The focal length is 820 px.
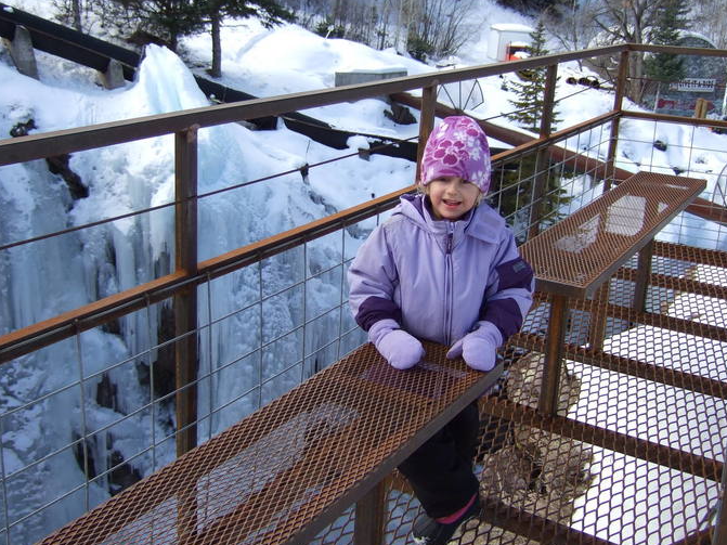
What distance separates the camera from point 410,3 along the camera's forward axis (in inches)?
936

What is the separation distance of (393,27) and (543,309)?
23025 mm

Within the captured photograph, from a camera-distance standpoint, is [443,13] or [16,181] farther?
[443,13]

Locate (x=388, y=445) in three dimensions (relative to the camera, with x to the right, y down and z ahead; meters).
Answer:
(0.04, 0.28, 1.35)

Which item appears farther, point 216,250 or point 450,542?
point 216,250

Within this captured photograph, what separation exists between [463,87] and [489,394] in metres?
15.4

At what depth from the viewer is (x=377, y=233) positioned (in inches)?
70.9

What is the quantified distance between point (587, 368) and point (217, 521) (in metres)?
2.12

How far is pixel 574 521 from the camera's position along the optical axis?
194 cm

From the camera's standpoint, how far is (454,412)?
151cm

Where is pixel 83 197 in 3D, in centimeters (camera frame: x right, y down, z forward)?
(-310, -83, 897)

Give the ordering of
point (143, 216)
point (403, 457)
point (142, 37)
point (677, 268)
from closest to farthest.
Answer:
point (403, 457) < point (677, 268) < point (143, 216) < point (142, 37)

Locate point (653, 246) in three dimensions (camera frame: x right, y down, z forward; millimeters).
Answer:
(1266, -114, 3601)

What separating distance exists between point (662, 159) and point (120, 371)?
1272 centimetres

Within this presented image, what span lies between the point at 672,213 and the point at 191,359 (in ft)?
5.98

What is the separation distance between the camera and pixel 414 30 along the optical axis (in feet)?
77.6

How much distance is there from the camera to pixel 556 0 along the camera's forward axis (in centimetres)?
2897

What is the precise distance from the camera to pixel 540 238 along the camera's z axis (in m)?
2.58

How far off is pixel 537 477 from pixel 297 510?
1.32 m

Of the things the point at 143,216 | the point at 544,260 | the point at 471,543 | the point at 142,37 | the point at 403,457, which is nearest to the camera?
the point at 403,457

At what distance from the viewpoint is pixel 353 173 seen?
472 inches

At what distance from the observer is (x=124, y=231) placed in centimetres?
845
